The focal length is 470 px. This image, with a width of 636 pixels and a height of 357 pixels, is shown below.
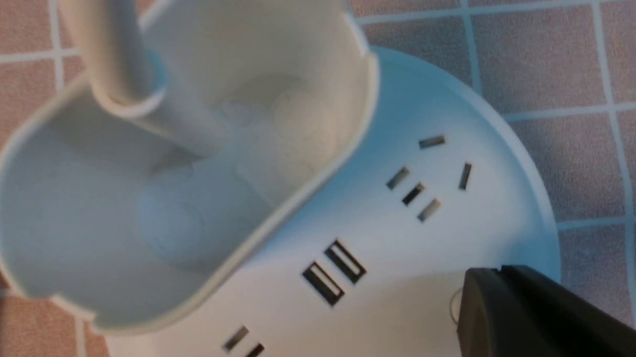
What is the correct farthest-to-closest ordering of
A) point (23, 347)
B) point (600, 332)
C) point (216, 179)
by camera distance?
point (23, 347), point (216, 179), point (600, 332)

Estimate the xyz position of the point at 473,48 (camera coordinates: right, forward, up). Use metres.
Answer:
(0.054, 0.165, 0.045)

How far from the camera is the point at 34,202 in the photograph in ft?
0.281

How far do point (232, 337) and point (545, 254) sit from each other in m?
0.089

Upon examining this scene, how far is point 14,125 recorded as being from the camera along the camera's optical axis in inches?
6.27

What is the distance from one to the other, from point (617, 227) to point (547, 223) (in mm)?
51

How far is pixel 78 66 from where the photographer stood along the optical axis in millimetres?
161

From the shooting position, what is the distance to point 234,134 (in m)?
0.129

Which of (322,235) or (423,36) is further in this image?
(423,36)

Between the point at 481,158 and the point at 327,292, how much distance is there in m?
0.057

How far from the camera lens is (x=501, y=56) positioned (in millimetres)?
165

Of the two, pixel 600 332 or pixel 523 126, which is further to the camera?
pixel 523 126

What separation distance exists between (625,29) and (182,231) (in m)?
0.166

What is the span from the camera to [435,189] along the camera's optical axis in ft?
0.429

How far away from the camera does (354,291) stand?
12.8 centimetres

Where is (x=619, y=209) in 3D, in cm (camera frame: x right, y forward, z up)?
(10.5, 16.5, -1.1)

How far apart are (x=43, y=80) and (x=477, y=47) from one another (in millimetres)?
148

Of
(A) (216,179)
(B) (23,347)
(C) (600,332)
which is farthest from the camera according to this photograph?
(B) (23,347)

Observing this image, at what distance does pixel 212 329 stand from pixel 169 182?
0.135 feet

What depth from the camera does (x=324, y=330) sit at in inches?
5.03

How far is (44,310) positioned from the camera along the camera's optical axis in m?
0.157

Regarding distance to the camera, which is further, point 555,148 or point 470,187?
point 555,148

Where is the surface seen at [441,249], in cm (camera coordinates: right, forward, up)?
(3.4, 13.0, -1.9)
